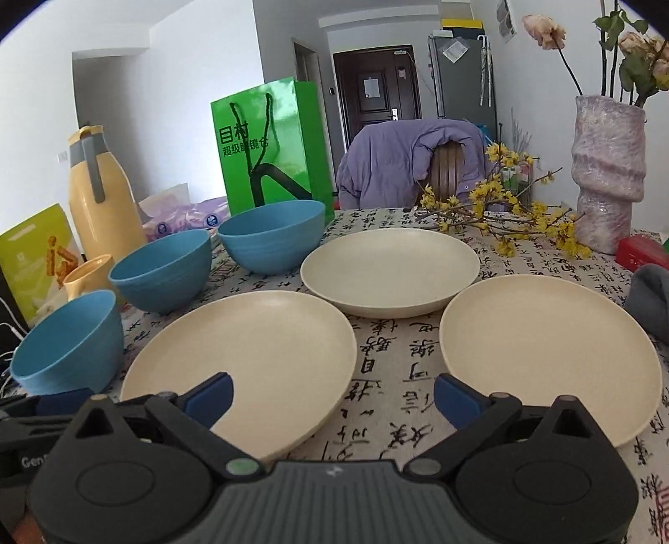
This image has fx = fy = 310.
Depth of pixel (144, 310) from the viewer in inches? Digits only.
13.0
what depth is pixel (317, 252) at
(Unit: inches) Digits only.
14.6
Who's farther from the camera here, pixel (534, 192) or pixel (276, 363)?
pixel (534, 192)
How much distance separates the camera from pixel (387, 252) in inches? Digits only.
15.5
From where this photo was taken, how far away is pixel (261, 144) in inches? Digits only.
17.5
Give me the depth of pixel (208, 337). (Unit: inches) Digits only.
10.8
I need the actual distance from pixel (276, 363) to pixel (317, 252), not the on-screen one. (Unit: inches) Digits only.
6.6
